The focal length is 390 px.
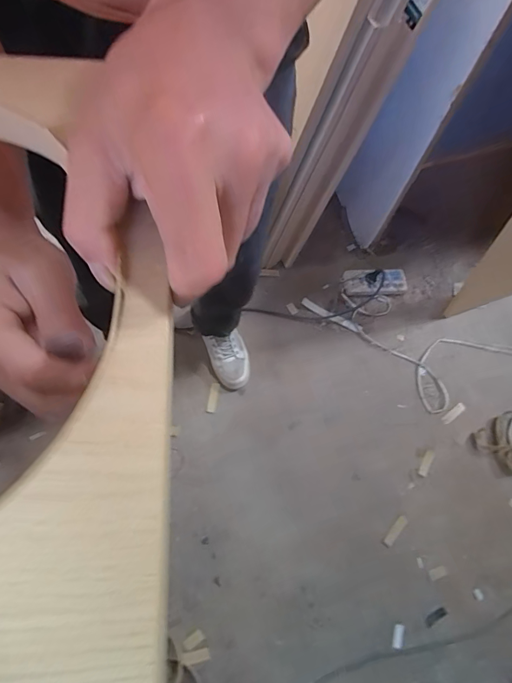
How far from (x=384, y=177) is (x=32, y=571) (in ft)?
3.828

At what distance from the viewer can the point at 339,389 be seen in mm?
1138

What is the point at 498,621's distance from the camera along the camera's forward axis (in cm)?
91.7

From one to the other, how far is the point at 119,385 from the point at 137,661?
87 millimetres

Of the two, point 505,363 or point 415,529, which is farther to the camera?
point 505,363

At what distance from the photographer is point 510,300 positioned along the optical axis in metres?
1.232

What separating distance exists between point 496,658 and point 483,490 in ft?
1.185

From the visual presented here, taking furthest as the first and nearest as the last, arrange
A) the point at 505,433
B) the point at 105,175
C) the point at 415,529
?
1. the point at 505,433
2. the point at 415,529
3. the point at 105,175

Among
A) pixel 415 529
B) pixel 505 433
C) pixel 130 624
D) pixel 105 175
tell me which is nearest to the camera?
pixel 130 624

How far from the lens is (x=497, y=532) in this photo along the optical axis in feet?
3.247

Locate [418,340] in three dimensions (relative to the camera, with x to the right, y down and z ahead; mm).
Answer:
(495, -4, 1191)

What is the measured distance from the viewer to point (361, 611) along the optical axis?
920 mm

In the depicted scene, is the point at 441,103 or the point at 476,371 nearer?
the point at 441,103

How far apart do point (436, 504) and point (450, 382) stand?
13.40 inches

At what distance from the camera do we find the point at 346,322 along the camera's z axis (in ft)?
3.924

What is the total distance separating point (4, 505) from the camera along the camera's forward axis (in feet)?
0.426

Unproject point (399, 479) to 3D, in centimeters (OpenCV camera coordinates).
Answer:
(38.0, 36.7, 104.0)

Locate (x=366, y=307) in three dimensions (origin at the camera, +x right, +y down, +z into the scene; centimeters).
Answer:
(34.0, -10.4, 120.9)

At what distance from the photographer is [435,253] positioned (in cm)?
134.6

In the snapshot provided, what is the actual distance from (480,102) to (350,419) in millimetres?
796

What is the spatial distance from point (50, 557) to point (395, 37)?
87.6 centimetres

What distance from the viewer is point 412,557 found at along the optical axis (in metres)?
0.963

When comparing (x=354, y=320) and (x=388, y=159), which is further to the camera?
(x=354, y=320)
